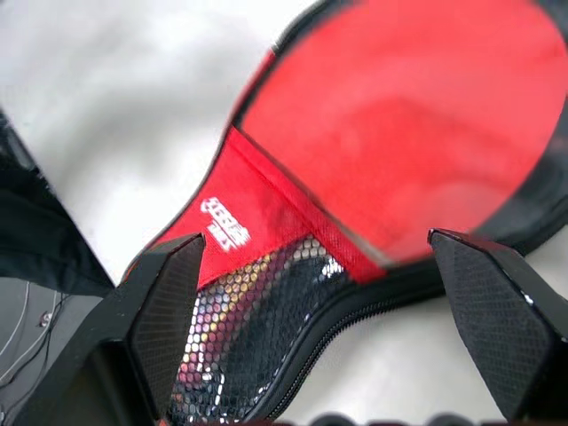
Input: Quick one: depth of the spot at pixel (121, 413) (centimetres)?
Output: 6.2 cm
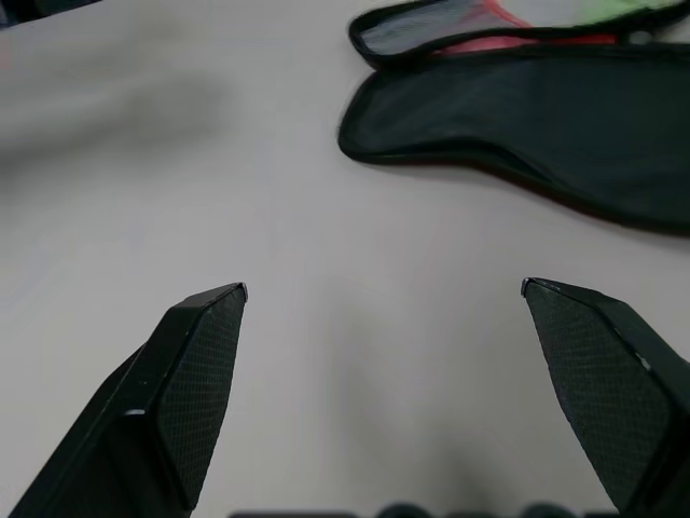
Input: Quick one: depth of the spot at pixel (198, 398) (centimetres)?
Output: 7.3 cm
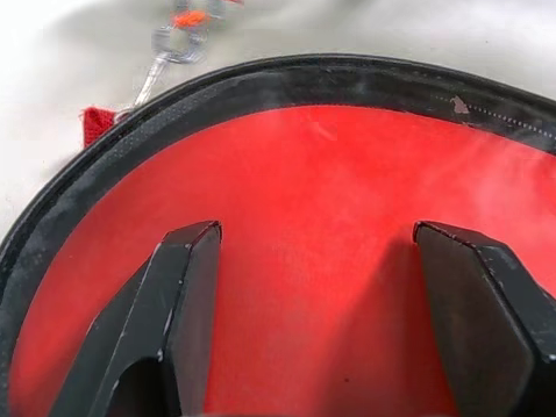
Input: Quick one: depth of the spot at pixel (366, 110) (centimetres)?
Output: 13.9 cm
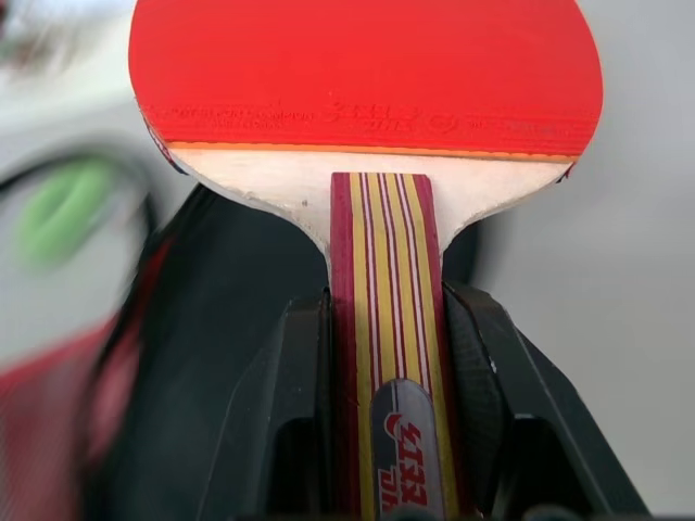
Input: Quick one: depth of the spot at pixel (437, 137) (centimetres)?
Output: 11.7 cm
